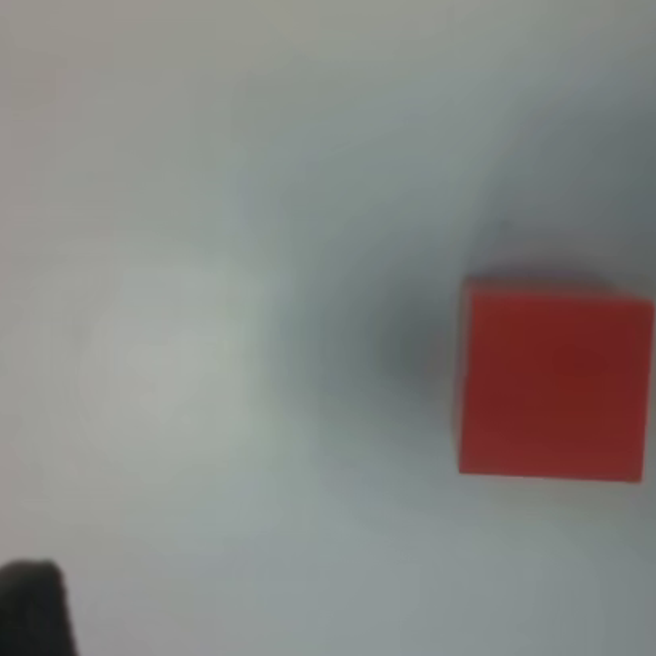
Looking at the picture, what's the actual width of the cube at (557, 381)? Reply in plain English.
Edge to edge, the cube at (557, 381) spans 3.9 cm.
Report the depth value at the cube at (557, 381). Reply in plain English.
Seen from the camera, the cube at (557, 381) lies at a depth of 20.0 cm.
